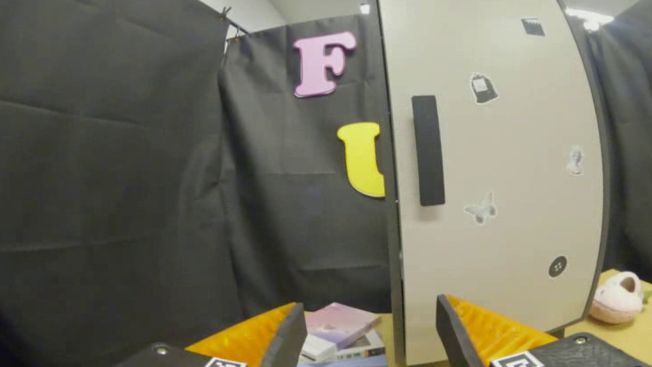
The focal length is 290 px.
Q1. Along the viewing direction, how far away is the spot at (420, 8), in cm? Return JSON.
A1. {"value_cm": 35}

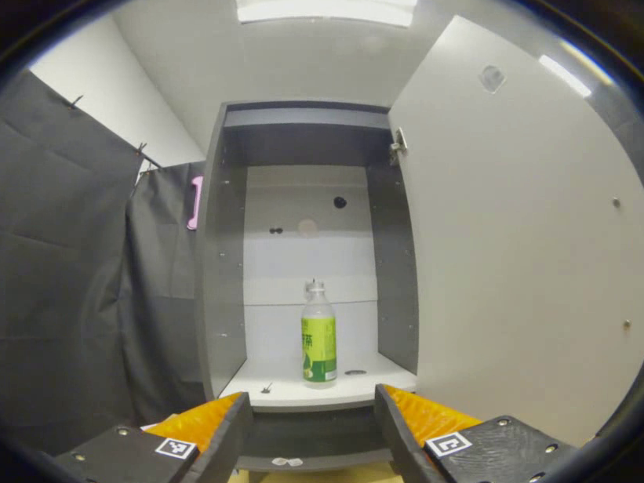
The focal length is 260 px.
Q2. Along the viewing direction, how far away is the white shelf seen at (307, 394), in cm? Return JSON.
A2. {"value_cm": 34}

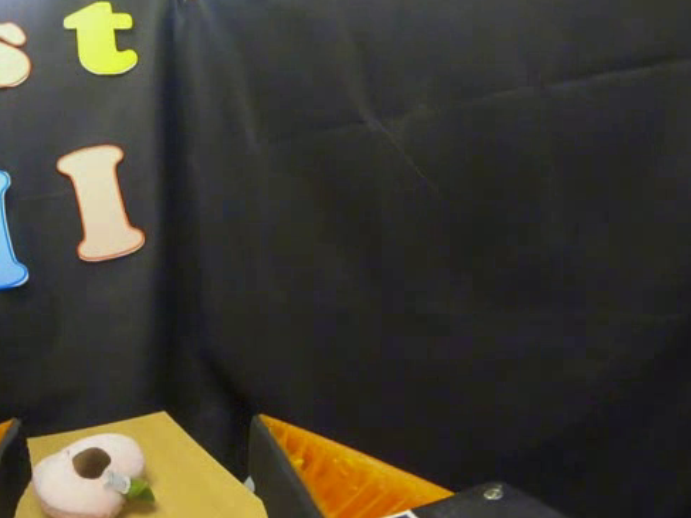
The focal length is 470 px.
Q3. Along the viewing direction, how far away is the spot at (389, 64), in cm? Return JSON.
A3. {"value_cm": 76}

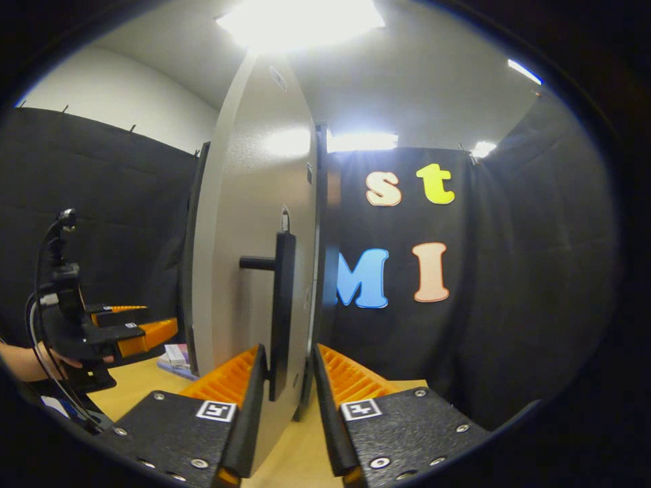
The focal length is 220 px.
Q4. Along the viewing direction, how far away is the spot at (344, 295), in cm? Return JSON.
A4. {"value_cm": 94}

